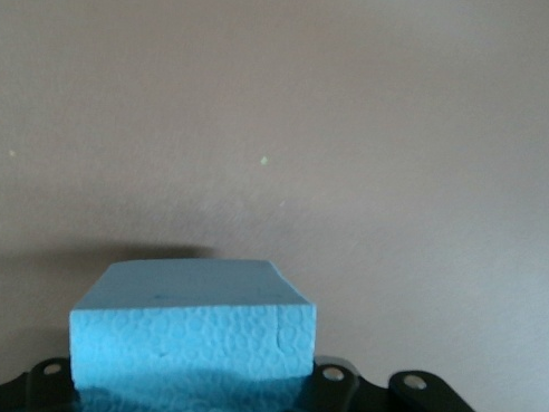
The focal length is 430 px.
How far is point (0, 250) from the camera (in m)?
0.15
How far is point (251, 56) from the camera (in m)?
0.19
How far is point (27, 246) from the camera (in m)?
0.15
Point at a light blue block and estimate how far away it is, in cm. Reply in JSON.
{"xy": [193, 350], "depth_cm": 10.8}
